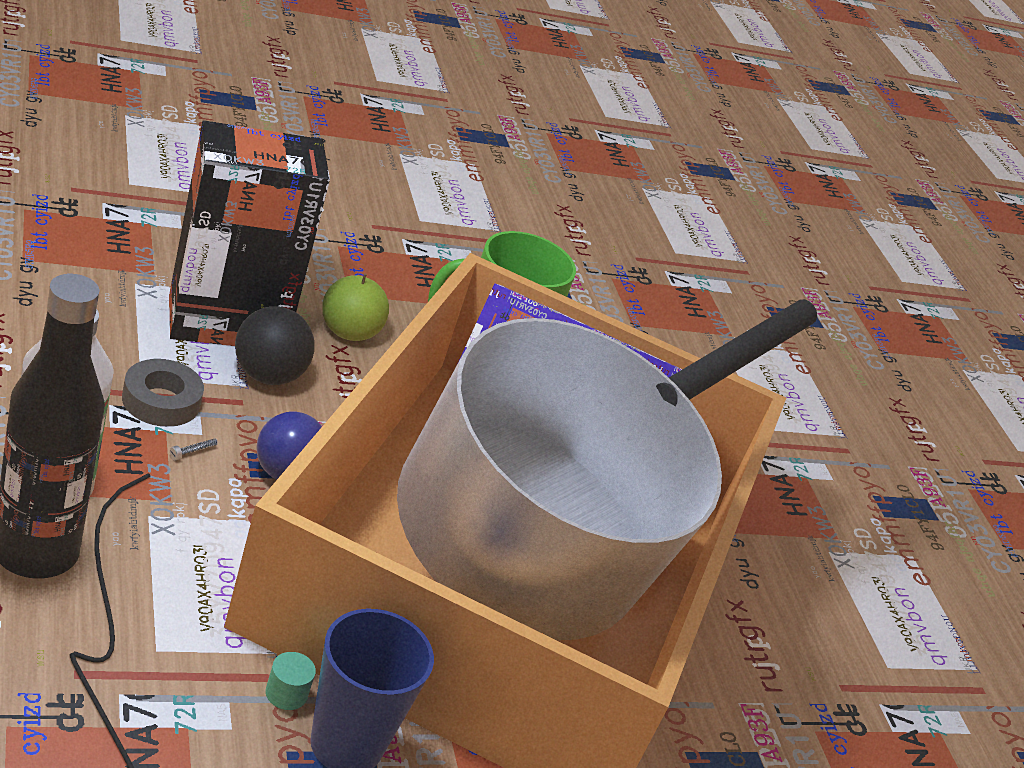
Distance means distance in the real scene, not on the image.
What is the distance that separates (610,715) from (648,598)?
0.24m

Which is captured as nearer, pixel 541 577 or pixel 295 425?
pixel 541 577

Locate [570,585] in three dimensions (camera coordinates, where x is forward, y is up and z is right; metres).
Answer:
(1.003, -0.132, 0.038)

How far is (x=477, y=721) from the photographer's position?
1.04 m

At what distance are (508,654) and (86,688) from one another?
0.28 m

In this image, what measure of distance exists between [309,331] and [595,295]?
38.4 centimetres

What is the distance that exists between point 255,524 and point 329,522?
0.570 ft

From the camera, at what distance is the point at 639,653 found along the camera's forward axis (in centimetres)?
118.0

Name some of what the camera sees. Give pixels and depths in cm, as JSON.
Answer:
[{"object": "bolt", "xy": [179, 451], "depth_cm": 119.8}]

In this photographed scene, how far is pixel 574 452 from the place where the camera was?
3.869ft

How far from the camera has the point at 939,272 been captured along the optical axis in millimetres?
1839

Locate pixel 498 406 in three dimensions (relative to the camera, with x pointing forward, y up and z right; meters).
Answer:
(1.152, -0.017, -0.010)

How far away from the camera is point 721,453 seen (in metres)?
1.34

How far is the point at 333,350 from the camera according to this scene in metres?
1.37

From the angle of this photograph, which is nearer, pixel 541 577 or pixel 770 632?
pixel 541 577

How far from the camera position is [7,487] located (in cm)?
103.1

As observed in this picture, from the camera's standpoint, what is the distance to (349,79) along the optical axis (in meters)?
1.79

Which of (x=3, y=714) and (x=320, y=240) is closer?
(x=3, y=714)
